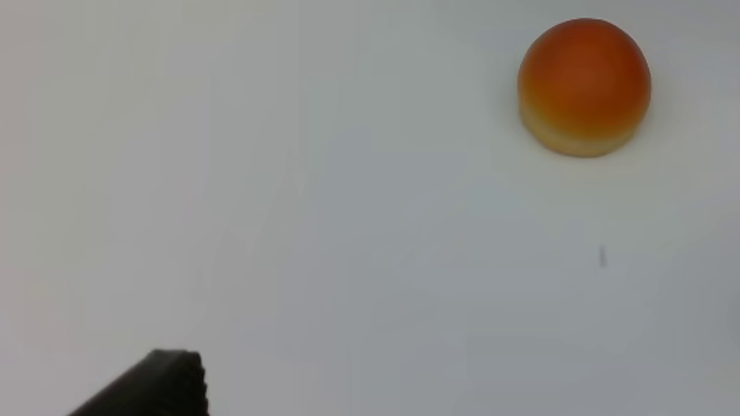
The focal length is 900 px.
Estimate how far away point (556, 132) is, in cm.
43.6
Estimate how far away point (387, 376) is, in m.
0.39
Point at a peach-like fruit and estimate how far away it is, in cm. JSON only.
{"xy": [584, 83], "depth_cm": 42.3}
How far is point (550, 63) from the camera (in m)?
0.43
